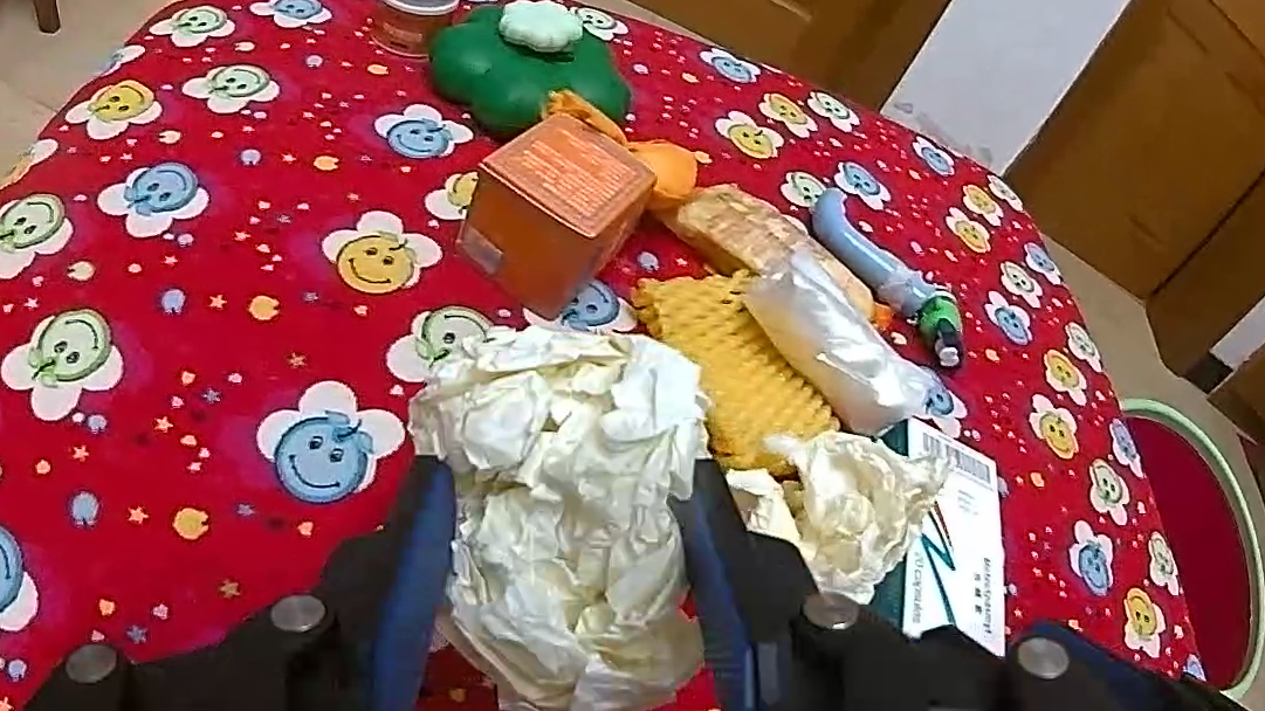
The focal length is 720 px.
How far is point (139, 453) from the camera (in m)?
0.17
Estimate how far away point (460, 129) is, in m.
0.30
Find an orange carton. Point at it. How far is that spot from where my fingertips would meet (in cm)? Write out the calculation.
Where the fingertips would meet: at (574, 480), depth ~ 13.1 cm
Orange carton: at (559, 198), depth ~ 22.3 cm
Ahead = object depth - fingertip depth = 22.3 - 13.1 = 9.2 cm
Right of the fingertips ~ -0.5 cm
Down from the fingertips ~ -6.4 cm
Total distance = sqrt(ahead**2 + right**2 + down**2) = sqrt(9.2**2 + (-0.5)**2 + (-6.4)**2) = 11.2 cm
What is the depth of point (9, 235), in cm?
19.0
